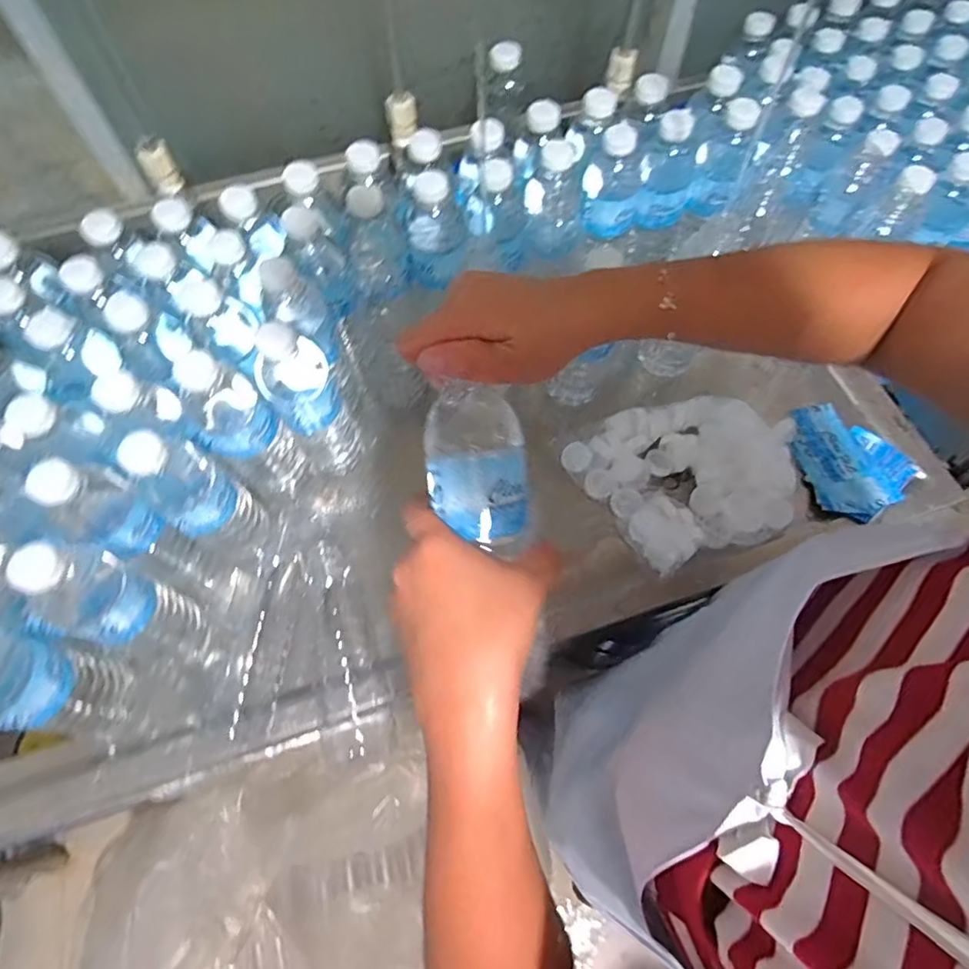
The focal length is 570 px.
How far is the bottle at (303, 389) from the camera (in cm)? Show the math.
Endpoints: (258, 327), (359, 461)
Physical span ≈ 16.5 cm
Span in the image = √((359 - 258)² + (461 - 327)²) = 168 px
Depth = focal length × physical span / span in the image = 570 × 16.5 / 168 = 56.0 cm
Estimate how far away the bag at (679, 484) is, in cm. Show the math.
Endpoints: (565, 469), (797, 471)
Physical span ≈ 24.4 cm
Span in the image = √((797 - 565)² + (471 - 469)²) = 232 px
Depth = focal length × physical span / span in the image = 570 × 24.4 / 232 = 59.9 cm
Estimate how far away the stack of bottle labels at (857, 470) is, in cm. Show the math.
Endpoints: (791, 416), (905, 493)
Physical span ≈ 14.9 cm
Span in the image = √((905 - 791)² + (493 - 416)²) = 138 px
Depth = focal length × physical span / span in the image = 570 × 14.9 / 138 = 61.5 cm
